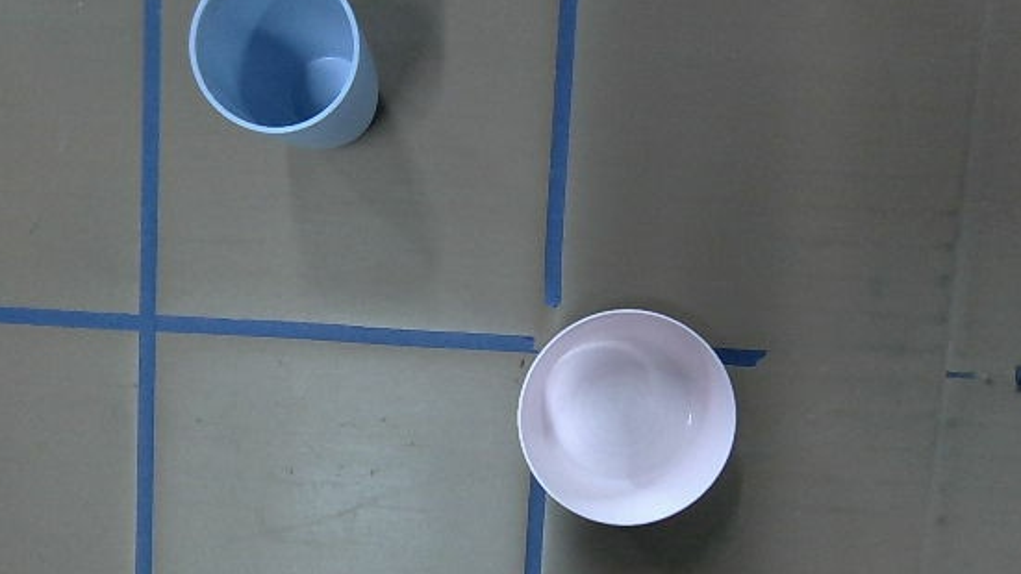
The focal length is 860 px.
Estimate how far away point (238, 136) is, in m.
0.501
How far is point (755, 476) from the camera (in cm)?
51.7
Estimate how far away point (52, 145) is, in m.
0.502
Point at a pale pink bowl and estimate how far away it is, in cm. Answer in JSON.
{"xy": [629, 415], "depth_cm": 51.1}
